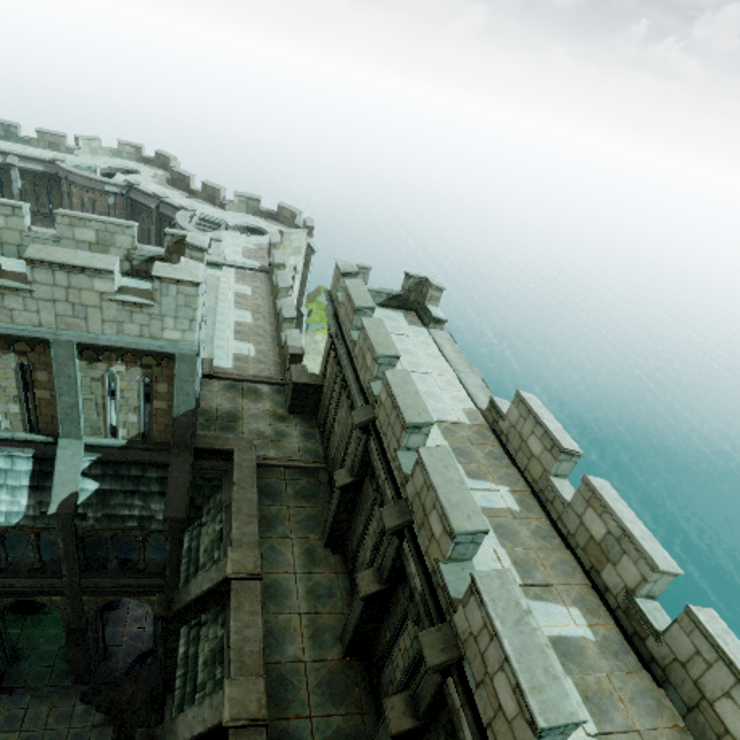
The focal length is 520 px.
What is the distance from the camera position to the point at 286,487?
16.8m

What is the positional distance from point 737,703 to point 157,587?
1685cm

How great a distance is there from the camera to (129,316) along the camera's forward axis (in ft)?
45.3

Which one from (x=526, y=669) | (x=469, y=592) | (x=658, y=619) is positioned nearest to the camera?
(x=526, y=669)

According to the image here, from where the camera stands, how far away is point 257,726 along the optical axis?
9.47m

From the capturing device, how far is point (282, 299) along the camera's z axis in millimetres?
26381

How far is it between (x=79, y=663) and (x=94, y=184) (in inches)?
1463

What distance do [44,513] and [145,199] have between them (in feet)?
111

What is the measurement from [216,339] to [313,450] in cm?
921

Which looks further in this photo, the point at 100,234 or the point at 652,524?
the point at 652,524

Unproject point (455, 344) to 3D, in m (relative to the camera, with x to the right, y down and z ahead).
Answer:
(2.97, -0.82, 18.44)

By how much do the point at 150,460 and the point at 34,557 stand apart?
5075 millimetres

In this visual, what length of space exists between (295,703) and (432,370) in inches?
390

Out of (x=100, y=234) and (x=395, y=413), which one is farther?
(x=100, y=234)

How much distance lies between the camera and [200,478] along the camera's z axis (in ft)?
54.6

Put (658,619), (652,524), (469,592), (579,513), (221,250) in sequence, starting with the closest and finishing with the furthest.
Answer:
(469,592) < (658,619) < (579,513) < (221,250) < (652,524)

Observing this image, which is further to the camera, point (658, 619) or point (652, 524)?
point (652, 524)

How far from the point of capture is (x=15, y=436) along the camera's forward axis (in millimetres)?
14838

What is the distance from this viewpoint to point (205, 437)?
16949 millimetres

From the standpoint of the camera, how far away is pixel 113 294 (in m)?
13.4

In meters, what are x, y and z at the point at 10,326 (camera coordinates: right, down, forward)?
(-9.33, -1.08, 13.25)

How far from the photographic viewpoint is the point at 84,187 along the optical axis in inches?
1688

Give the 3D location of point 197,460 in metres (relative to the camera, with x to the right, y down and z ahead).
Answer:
(-5.79, 3.07, 16.84)
